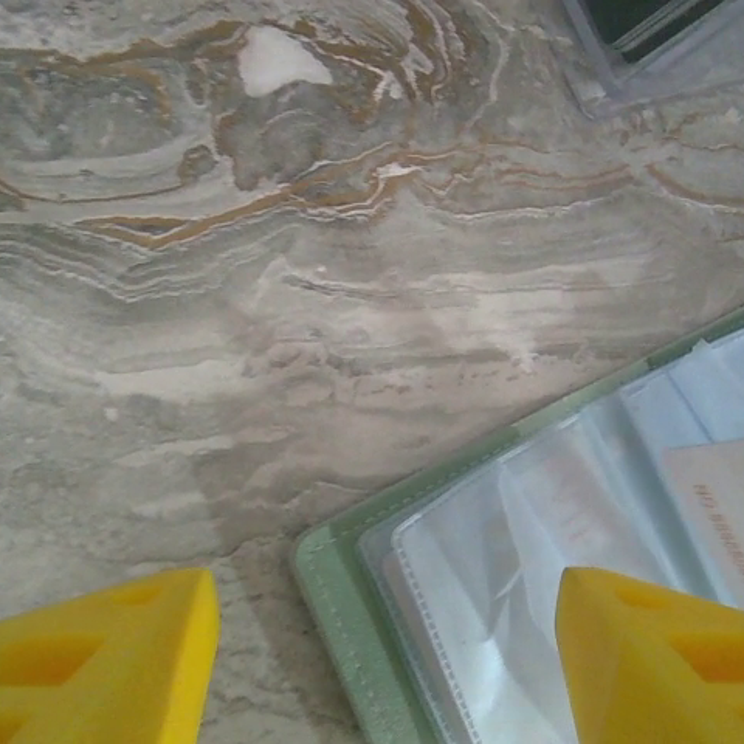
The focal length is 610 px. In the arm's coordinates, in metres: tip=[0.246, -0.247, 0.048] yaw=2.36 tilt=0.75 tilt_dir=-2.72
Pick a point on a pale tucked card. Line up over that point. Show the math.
Pale tucked card: at (730, 484)
Going straight down, the gripper lands at: (336, 582)
Gap right in the image ≈ 0.090 m
Gap up in the image ≈ 0.020 m
Image right, in the arm's axes = (cos(yaw), sin(yaw)) = (cos(2.36), sin(2.36)) = (-0.710, 0.704)
Image up, in the arm's axes = (-sin(yaw), cos(yaw)) = (-0.704, -0.710)
Move = gap right × image right + gap up × image up = 0.090 × (-0.710, 0.704) + 0.020 × (-0.704, -0.710) = (-0.078, 0.049) m
Goal = tip + move = (0.246, -0.247) + (-0.078, 0.049) = (0.168, -0.198) m
Length of the move = √((-0.078)² + 0.049²) = 0.092 m
Lined up already (within 0.02 m)? 0.092 ≥ 0.02, so no
